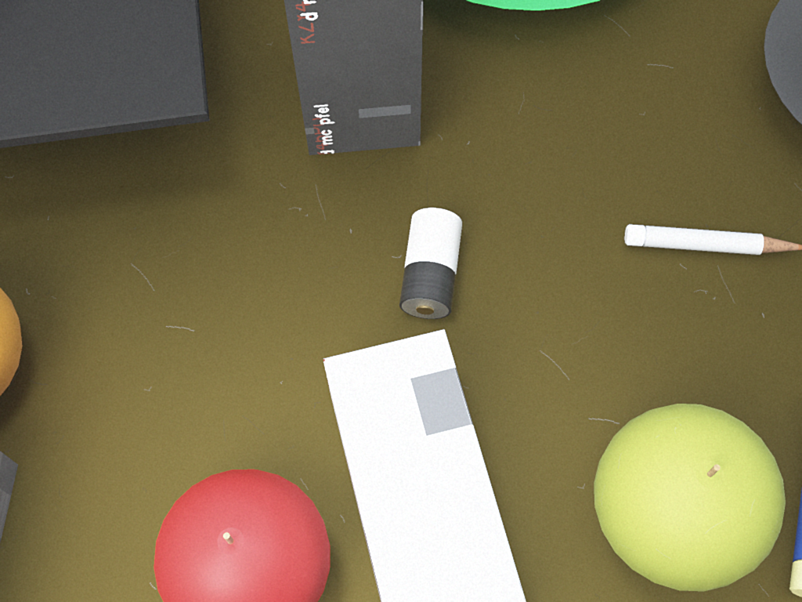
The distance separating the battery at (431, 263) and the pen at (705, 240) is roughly 14.3 cm.
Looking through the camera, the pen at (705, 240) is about 52.4 cm away.
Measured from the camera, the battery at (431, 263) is 50.1 cm away.
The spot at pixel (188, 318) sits 51.8 cm from the camera.
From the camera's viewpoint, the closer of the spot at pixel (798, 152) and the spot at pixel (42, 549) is the spot at pixel (42, 549).
